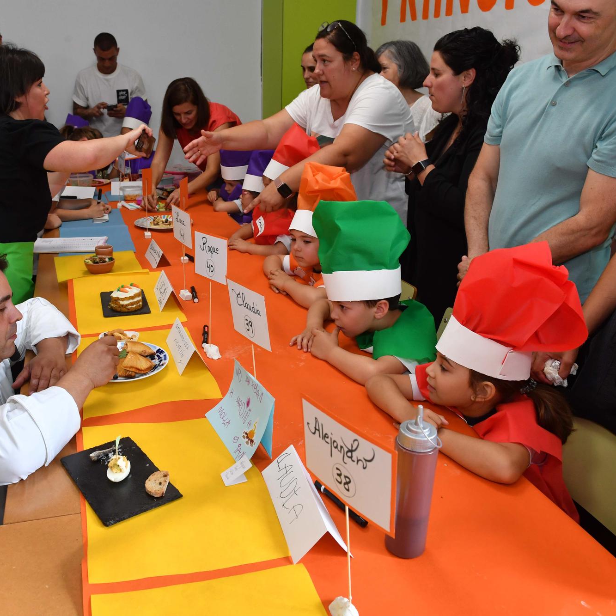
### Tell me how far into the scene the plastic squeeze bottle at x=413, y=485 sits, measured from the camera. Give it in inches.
It's 41.2 inches away.

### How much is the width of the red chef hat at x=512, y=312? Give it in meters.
Close to 0.249 meters.

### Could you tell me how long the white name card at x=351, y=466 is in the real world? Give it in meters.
Maybe 0.227 meters.

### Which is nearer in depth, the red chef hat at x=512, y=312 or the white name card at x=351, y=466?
the white name card

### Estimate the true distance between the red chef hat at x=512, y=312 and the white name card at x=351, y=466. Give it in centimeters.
Approximately 43.7 centimeters.

